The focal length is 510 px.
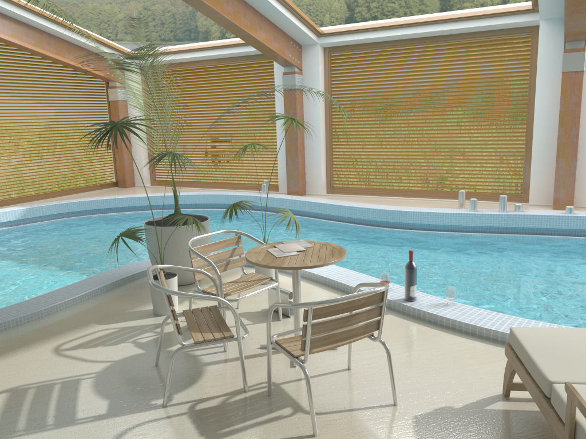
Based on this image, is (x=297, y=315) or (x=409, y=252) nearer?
(x=297, y=315)

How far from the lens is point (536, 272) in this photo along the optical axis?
600 cm

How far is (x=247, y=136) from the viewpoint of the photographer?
38.9ft

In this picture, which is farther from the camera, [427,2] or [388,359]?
[427,2]

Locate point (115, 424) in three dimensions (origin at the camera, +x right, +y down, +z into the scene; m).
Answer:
(-0.99, 1.14, 2.82)

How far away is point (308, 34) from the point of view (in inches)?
381

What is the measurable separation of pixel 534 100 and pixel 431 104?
1.82m

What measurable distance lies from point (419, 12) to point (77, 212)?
12469 millimetres

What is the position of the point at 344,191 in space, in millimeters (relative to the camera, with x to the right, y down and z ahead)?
(1089, -596, 10670)

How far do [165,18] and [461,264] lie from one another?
14.8 metres

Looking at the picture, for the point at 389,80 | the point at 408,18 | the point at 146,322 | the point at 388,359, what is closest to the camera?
the point at 388,359

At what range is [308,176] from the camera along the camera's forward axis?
35.3 ft

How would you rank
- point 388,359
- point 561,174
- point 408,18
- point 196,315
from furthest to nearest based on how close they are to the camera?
point 408,18 → point 561,174 → point 196,315 → point 388,359

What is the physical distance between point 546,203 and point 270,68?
20.6 feet

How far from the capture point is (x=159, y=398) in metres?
3.07

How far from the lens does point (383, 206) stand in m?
8.73

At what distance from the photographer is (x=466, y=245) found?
24.0 ft

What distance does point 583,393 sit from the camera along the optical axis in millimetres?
2185

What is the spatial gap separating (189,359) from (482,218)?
19.0ft

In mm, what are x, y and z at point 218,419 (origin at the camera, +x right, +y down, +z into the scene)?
(-417, 1119, 2832)

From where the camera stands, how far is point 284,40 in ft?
31.7

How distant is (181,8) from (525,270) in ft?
50.0

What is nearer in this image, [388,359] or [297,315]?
[388,359]
